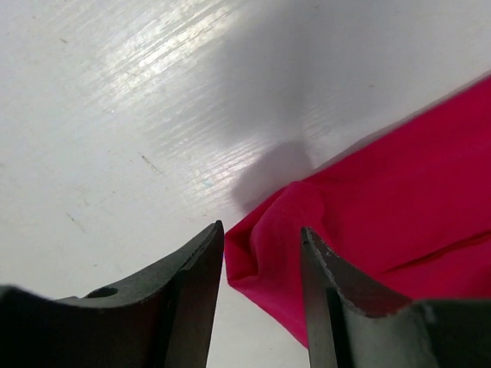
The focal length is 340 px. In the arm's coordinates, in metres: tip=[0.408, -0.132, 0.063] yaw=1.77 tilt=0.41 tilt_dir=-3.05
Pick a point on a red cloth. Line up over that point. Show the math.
Red cloth: pixel (439, 209)
Going straight down, the gripper lands at: (261, 181)
Offset right in the image ≈ 0.109 m
Offset up in the image ≈ -0.019 m
Image right, in the arm's axes = (cos(yaw), sin(yaw)) = (cos(1.77), sin(1.77)) = (-0.198, 0.980)
Image up, in the arm's axes = (-sin(yaw), cos(yaw)) = (-0.980, -0.198)
Move = offset right · image right + offset up · image up = 0.109 · (-0.198, 0.980) + (-0.019) · (-0.980, -0.198) = (-0.003, 0.111) m
New position = tip + move = (0.408, -0.132) + (-0.003, 0.111) = (0.405, -0.021) m
Length of the move = √((-0.003)² + 0.111²) = 0.111 m
Already lined up (within 0.02 m)? 0.111 ≥ 0.02, so no
